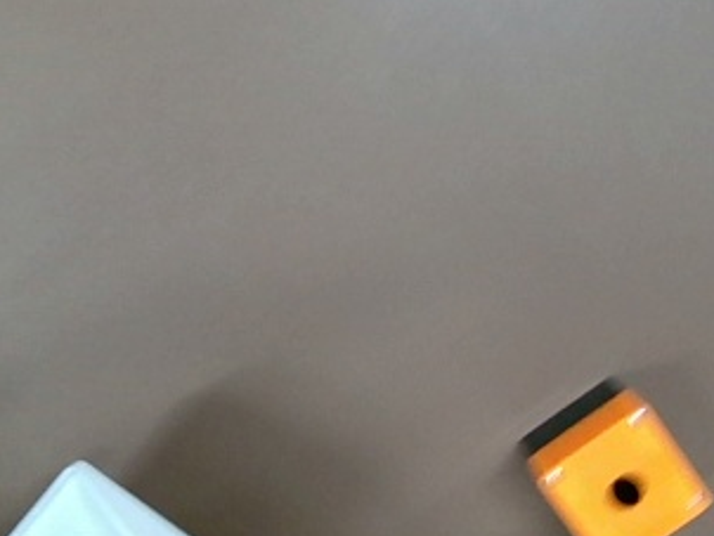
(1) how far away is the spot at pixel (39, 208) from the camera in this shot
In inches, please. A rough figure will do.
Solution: 21
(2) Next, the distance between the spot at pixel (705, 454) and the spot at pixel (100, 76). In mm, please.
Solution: 440
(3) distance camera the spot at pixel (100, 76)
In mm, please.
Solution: 532
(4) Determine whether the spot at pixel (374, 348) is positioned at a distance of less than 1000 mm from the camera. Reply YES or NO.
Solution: YES
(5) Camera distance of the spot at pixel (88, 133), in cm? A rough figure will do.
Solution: 54
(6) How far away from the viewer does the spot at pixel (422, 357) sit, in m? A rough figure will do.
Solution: 0.56
